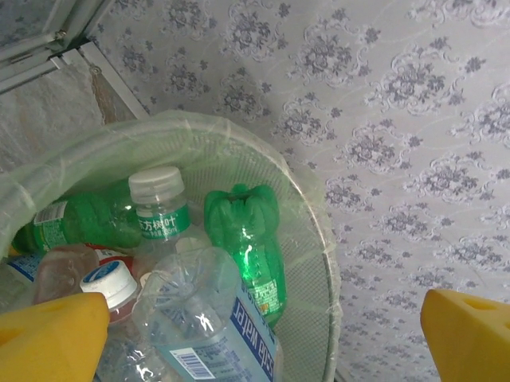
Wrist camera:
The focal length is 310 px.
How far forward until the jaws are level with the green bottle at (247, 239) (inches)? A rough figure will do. Around 5 in to go.
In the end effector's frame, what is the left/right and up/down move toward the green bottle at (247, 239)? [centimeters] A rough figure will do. The gripper should go 1 cm left and 7 cm down.
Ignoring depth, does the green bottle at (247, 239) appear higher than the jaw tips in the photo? Yes.
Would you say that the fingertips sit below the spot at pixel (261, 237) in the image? Yes.
